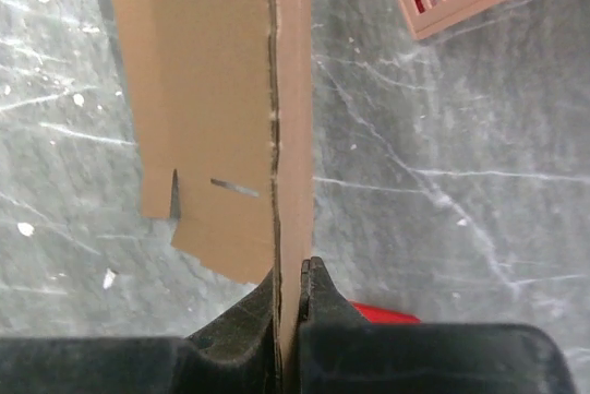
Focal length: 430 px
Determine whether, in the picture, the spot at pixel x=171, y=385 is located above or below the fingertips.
below
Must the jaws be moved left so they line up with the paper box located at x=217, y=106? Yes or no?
yes
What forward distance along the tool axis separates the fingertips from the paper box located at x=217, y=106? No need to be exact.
around 15 centimetres
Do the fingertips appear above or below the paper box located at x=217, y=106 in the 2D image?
below
